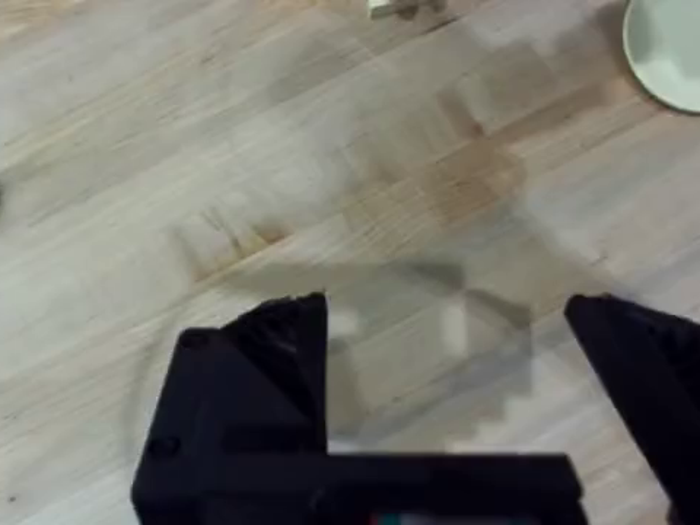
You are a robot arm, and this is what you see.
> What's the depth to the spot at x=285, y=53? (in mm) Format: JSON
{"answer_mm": 397}
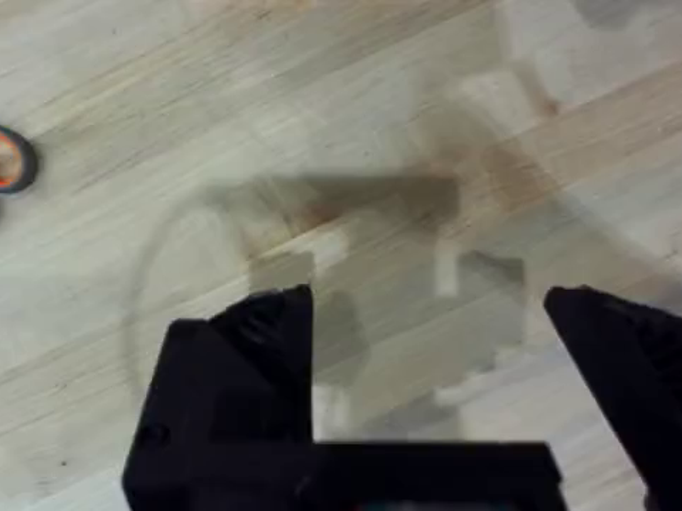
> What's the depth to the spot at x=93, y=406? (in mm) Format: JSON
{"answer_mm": 351}
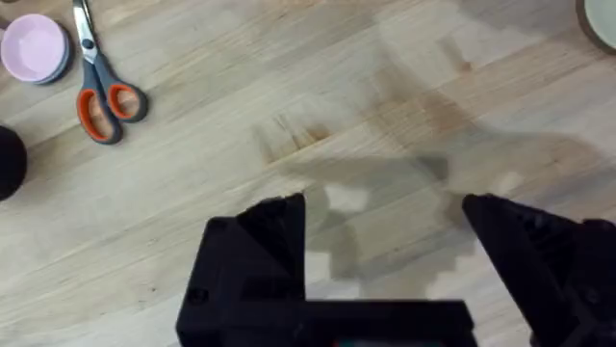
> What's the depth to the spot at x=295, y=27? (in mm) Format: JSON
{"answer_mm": 391}
